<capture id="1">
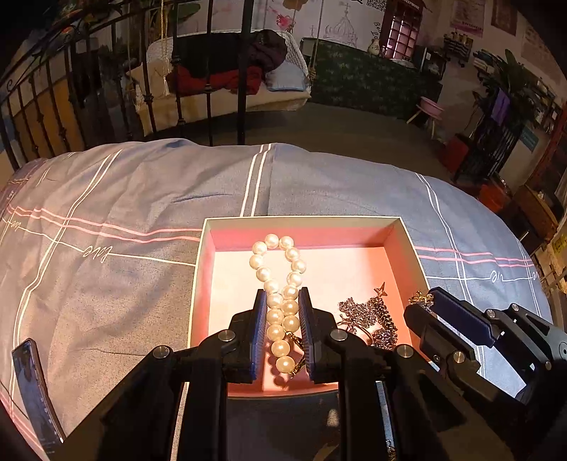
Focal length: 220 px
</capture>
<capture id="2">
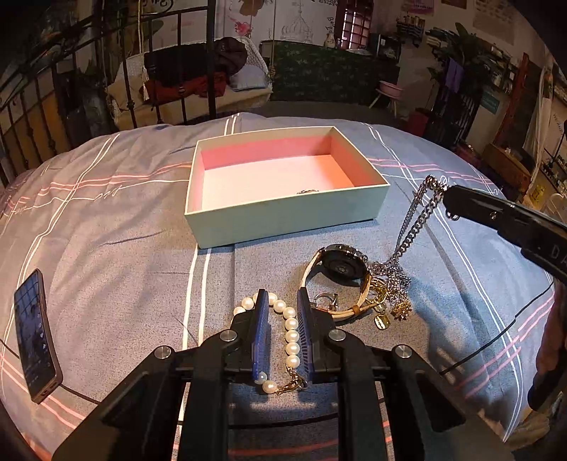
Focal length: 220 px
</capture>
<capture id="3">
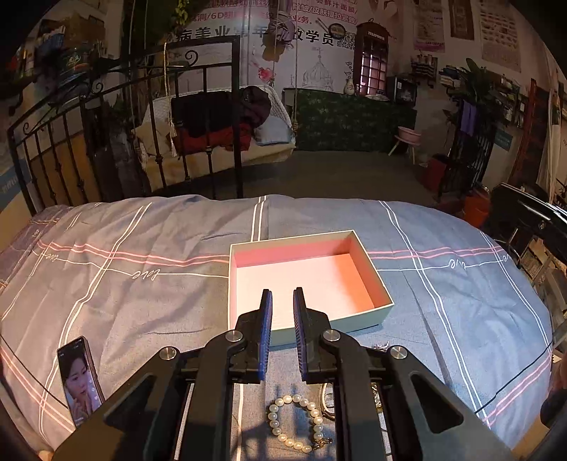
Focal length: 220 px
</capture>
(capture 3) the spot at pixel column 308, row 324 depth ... 3.5 in
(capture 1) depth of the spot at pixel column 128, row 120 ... 23.3 in
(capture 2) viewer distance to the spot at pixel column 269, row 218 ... 7.8 in
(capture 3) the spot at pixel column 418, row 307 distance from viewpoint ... 11.2 in
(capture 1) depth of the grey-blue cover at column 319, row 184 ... 12.0 in
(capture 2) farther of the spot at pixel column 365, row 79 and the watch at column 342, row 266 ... the spot at pixel column 365, row 79
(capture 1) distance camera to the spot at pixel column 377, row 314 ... 7.6 in
